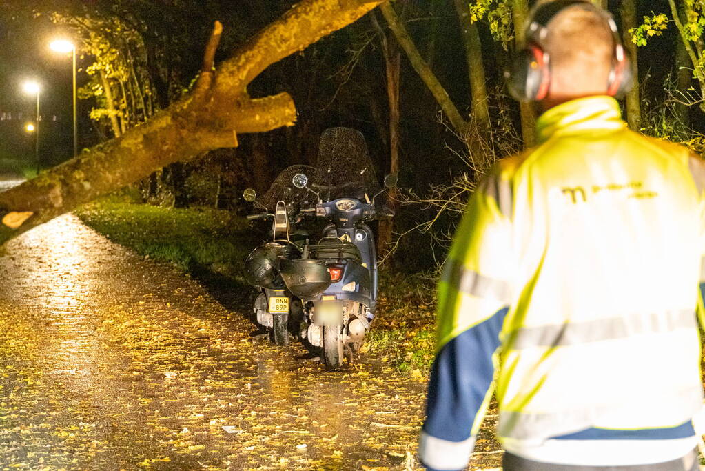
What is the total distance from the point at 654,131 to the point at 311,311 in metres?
3.64

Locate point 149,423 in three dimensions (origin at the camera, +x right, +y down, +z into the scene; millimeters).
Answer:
(-1507, 1395, 6773)

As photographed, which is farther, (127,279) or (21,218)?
(127,279)

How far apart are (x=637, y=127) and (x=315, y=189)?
326 cm

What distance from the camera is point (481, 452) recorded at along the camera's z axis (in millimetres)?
5984

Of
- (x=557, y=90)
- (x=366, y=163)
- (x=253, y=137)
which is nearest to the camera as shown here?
(x=557, y=90)

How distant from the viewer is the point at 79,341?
9969mm

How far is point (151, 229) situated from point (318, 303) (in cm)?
1812

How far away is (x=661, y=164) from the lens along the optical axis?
7.13 ft

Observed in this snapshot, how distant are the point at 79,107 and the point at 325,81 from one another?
29.3 metres

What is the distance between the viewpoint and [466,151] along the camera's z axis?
45.3 ft

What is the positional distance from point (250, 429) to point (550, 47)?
493 centimetres

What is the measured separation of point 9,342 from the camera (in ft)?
32.7

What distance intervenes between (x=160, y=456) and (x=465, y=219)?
4410 millimetres

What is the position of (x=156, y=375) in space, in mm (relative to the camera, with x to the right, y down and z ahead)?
(-1791, 1280, 8359)

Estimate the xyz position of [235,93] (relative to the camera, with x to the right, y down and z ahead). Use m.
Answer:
(-0.49, -0.60, 3.84)

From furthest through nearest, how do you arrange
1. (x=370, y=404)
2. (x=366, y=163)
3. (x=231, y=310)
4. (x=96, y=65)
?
(x=96, y=65) > (x=231, y=310) > (x=366, y=163) > (x=370, y=404)

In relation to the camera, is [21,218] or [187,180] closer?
[21,218]

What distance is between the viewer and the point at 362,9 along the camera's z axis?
13.8ft

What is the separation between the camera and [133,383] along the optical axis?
8055 millimetres

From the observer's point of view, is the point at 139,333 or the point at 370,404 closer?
the point at 370,404

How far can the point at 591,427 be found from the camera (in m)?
2.06

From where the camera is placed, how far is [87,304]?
12.6 m
